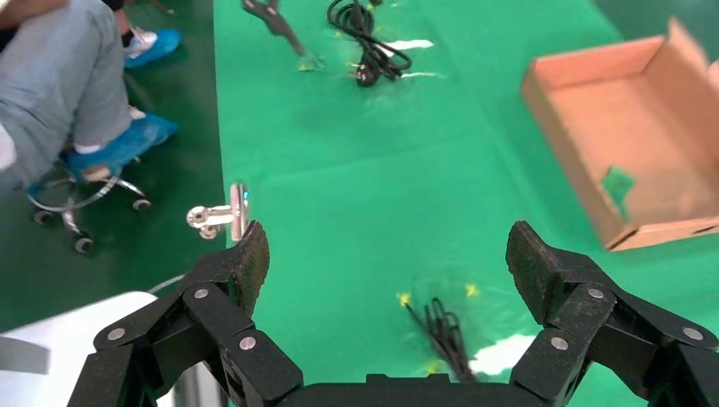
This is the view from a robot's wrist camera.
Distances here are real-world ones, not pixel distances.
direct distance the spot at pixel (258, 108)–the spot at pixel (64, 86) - 66.2cm
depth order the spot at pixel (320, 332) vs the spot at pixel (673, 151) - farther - the spot at pixel (673, 151)
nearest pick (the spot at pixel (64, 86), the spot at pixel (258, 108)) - the spot at pixel (258, 108)
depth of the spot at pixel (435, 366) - 33.6cm
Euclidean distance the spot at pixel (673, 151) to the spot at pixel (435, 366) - 38.4cm
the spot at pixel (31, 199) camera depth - 121.4cm
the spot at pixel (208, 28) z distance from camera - 175.4cm
